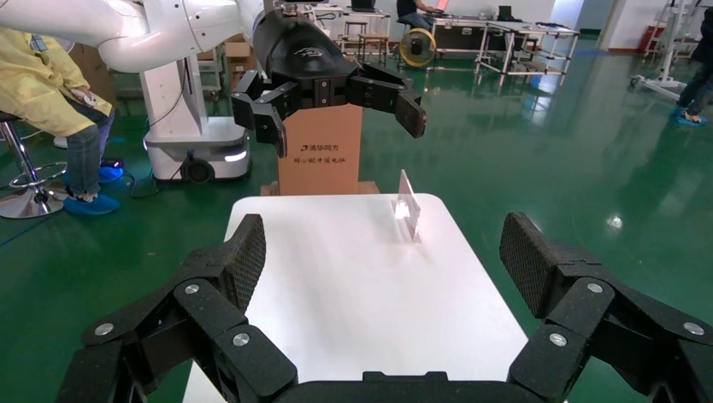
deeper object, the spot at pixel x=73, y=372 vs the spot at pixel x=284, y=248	spot at pixel x=284, y=248
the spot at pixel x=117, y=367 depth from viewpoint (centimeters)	7.7
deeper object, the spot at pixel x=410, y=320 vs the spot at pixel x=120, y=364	spot at pixel x=410, y=320
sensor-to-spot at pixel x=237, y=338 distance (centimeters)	8.2
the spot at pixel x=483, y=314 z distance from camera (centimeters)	68.1
